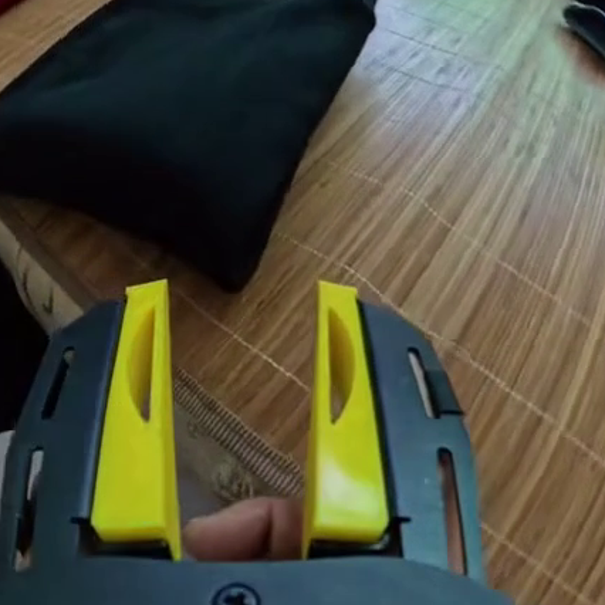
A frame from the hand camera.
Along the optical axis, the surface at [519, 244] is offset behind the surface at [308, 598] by 23 cm.
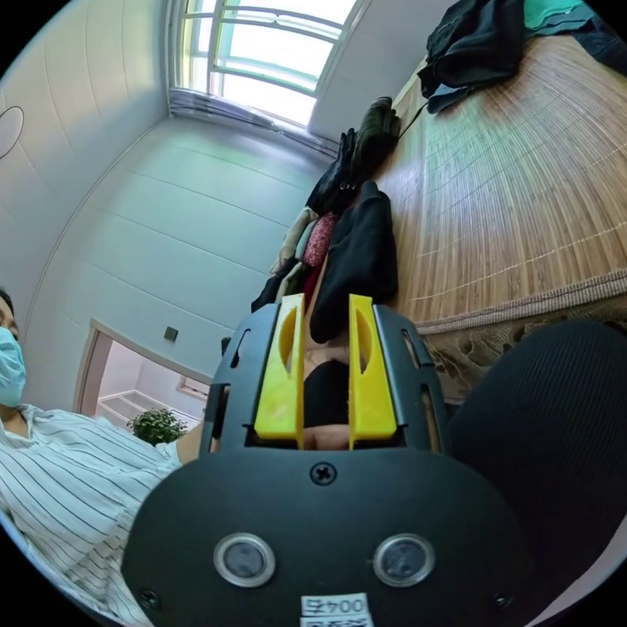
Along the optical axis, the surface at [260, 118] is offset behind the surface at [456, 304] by 198 cm.
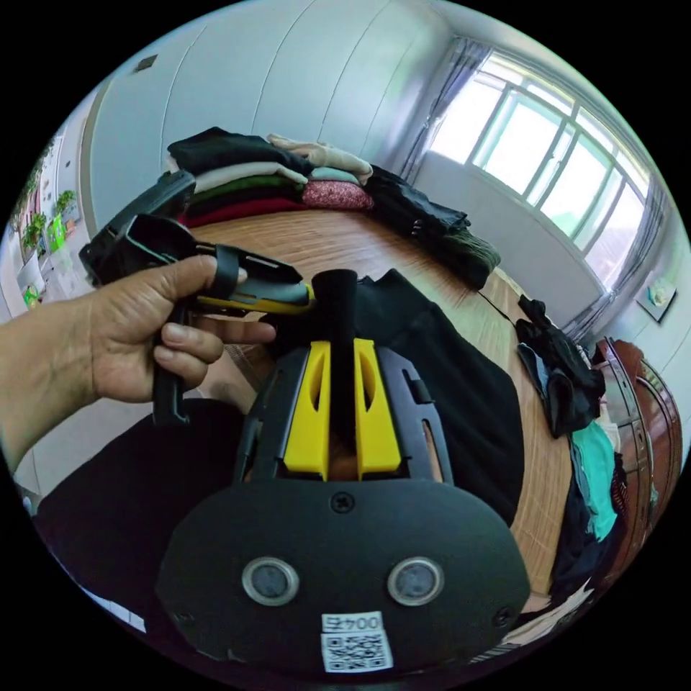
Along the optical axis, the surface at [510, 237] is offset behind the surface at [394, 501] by 155 cm.
